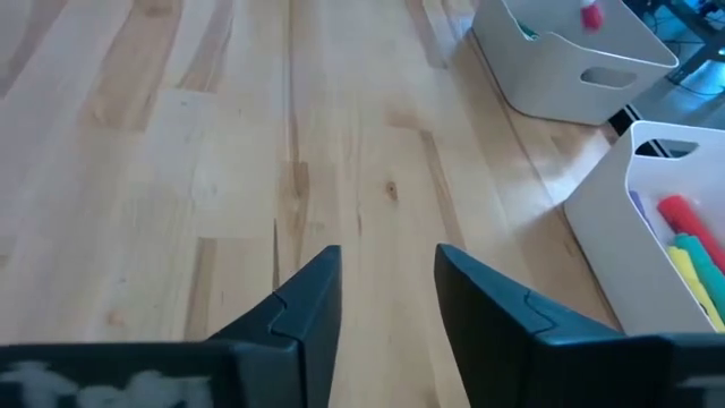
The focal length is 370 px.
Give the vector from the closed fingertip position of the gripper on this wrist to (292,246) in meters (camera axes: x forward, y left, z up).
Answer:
(0.120, 0.052, -0.009)

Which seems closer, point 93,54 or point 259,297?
point 259,297

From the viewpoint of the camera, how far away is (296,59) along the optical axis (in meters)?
0.34

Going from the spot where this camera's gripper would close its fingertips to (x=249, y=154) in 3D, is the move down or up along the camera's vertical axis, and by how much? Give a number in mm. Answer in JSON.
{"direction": "up", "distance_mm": 52}

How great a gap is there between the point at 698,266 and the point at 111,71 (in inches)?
18.39

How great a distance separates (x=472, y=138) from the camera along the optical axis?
333mm

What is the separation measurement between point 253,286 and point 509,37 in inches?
13.60

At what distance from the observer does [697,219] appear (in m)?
0.31

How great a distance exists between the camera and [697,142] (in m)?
0.29

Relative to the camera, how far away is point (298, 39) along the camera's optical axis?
356 millimetres

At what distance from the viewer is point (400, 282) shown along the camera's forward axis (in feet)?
0.77

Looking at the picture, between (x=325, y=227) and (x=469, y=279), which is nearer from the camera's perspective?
(x=469, y=279)

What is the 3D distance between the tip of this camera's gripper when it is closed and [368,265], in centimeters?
12.8

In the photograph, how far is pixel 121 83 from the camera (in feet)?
0.89

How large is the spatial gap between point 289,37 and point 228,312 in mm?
266

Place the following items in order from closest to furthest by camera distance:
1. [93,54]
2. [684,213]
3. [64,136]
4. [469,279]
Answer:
1. [469,279]
2. [64,136]
3. [93,54]
4. [684,213]

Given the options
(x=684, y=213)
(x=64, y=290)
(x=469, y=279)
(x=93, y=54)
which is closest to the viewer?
(x=469, y=279)

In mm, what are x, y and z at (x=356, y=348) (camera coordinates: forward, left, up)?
(204, 2, -81)

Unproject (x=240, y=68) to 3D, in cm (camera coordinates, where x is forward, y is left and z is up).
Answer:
(31.1, 10.1, 11.2)

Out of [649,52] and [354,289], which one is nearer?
[354,289]

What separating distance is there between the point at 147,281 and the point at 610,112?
435 millimetres

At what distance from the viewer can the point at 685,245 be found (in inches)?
11.38

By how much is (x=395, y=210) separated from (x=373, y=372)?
0.11 meters

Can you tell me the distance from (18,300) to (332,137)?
208 millimetres

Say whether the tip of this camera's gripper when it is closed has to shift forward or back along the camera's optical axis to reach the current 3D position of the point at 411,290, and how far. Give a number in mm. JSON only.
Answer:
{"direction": "forward", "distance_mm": 123}

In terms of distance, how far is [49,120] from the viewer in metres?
0.24

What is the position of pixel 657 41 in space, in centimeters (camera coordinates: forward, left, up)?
(35.8, -29.1, 15.6)
